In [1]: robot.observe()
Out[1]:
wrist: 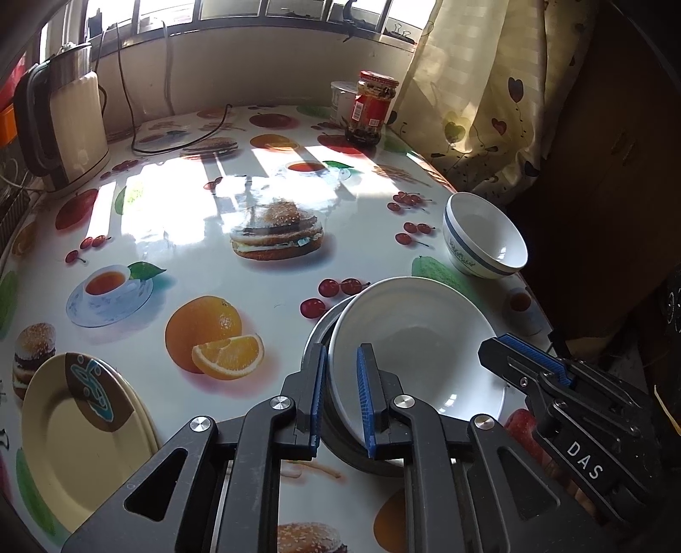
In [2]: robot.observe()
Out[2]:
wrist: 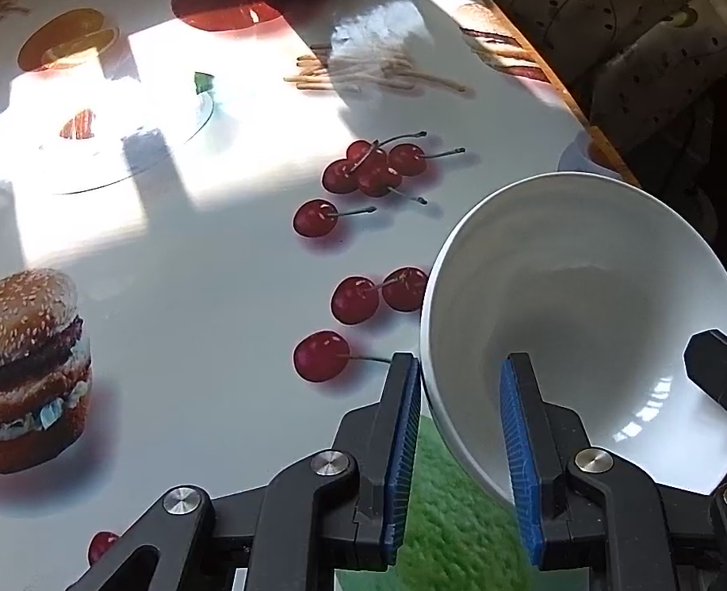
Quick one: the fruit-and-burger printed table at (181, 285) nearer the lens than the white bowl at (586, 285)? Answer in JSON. {"answer": false}
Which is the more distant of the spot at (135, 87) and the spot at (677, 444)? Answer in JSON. {"answer": "spot at (135, 87)"}
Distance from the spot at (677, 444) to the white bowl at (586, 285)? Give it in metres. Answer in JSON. {"answer_m": 0.063}
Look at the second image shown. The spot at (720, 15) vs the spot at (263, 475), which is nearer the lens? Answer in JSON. {"answer": "spot at (263, 475)"}
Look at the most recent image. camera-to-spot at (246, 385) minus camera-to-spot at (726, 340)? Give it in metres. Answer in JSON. {"answer_m": 0.051}
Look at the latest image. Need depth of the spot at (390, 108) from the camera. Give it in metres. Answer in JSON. {"answer_m": 0.224}
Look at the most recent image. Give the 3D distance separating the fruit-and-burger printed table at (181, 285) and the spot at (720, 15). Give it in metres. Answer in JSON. {"answer_m": 0.474}
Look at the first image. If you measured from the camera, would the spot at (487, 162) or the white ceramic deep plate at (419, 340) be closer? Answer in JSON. {"answer": "white ceramic deep plate at (419, 340)"}
